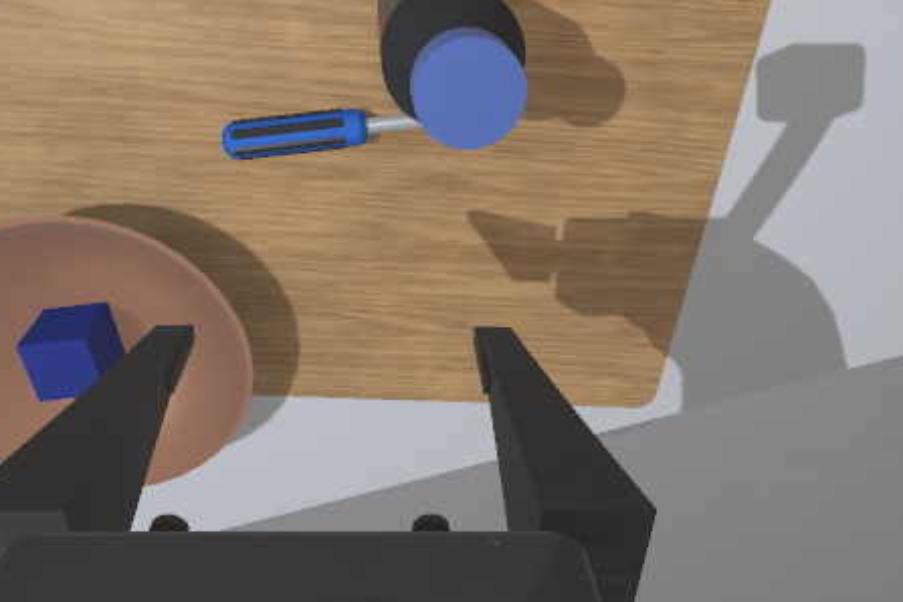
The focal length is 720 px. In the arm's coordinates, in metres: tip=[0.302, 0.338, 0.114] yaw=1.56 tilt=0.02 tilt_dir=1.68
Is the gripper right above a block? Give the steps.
Block: pixel (69, 350)
Going straight down, the gripper lands at: (350, 113)
Error right in the picture ≈ -0.132 m
Error up in the picture ≈ -0.107 m
Picture right, in the arm's axes = (cos(yaw), sin(yaw)) = (cos(1.56), sin(1.56)) = (0.011, 1.000)
Picture up, in the arm's axes = (-sin(yaw), cos(yaw)) = (-1.000, 0.011)
Move = error right × picture right + error up × picture up = -0.132 × (0.011, 1.000) + (-0.107) × (-1.000, 0.011) = (0.106, -0.133) m
Target = tip + move = (0.302, 0.338) + (0.106, -0.133) = (0.408, 0.205) m
Distance to move = √(0.106² + (-0.133)²) = 0.170 m
Lined up (within 0.02 m)? 0.170 ≥ 0.02, so no
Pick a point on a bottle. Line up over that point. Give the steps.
Bottle: pixel (457, 63)
Going straight down, the gripper lands at: (350, 113)
Error right in the picture ≈ 0.030 m
Error up in the picture ≈ 0.049 m
Picture right, in the arm's axes = (cos(yaw), sin(yaw)) = (cos(1.56), sin(1.56)) = (0.011, 1.000)
Picture up, in the arm's axes = (-sin(yaw), cos(yaw)) = (-1.000, 0.011)
Move = error right × picture right + error up × picture up = 0.030 × (0.011, 1.000) + 0.049 × (-1.000, 0.011) = (-0.049, 0.031) m
Target = tip + move = (0.302, 0.338) + (-0.049, 0.031) = (0.253, 0.369) m
Distance to move = √((-0.049)² + 0.031²) = 0.058 m
Lined up to begin with (within 0.02 m)? 0.058 ≥ 0.02, so no
